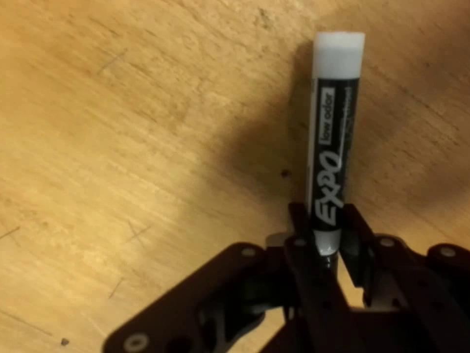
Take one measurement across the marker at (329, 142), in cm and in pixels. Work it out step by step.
Actual size ~ 1.6 cm
Endpoints: (309, 140), (350, 145)
Size in the image = sqrt((350 - 309)**2 + (145 - 140)**2) = 41 px
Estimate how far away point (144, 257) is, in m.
0.19
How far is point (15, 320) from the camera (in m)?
0.21
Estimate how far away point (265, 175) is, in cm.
17.3
